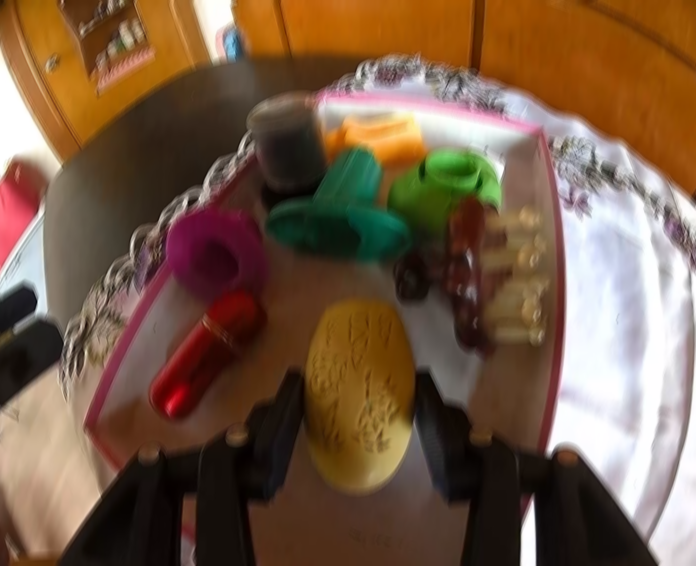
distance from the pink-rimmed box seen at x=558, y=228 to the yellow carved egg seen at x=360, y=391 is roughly 13 cm
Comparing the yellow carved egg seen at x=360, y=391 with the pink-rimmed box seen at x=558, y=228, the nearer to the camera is the yellow carved egg.
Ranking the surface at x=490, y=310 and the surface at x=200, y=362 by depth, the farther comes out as the surface at x=200, y=362.
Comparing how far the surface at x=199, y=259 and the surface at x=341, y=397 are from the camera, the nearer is the surface at x=341, y=397.
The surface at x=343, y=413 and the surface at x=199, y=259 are 11 cm apart.
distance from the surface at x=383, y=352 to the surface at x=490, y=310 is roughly 4 cm
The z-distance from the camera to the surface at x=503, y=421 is 11 cm.
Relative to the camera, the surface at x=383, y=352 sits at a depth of 11 cm.
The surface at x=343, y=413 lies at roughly 10 cm from the camera.
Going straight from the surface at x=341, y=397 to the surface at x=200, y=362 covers 7 cm.
